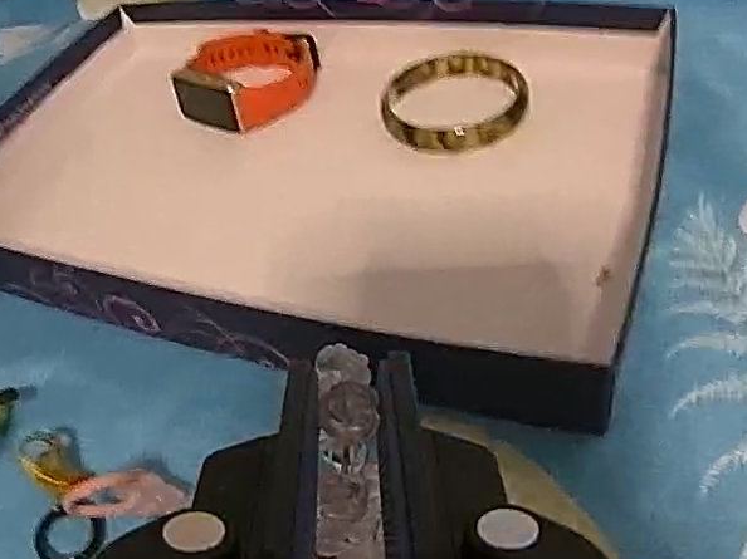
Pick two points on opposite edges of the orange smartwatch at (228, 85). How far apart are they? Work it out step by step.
Actual size ≈ 6.7 cm
Opposite edges: (177, 98), (318, 63)
Apparent size = √((318 - 177)² + (98 - 63)²) = 145 px
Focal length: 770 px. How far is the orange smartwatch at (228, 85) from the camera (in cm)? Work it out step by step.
Distance = focal length × actual size / apparent size = 770 × 6.7 / 145 = 35.6 cm
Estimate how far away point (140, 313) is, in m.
0.248
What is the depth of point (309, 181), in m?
0.305
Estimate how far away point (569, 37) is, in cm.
32.1
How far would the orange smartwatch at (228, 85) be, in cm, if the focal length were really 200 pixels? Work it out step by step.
Distance = focal length × actual size / apparent size = 200 × 6.7 / 145 = 9.2 cm
